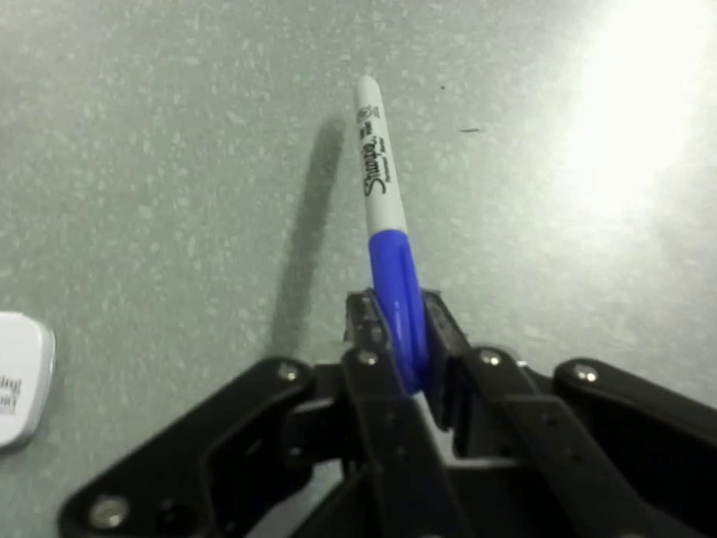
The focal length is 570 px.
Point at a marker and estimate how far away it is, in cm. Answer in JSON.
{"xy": [394, 273], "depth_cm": 16.2}
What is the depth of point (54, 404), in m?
0.23
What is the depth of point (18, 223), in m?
0.25
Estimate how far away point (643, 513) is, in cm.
7.4
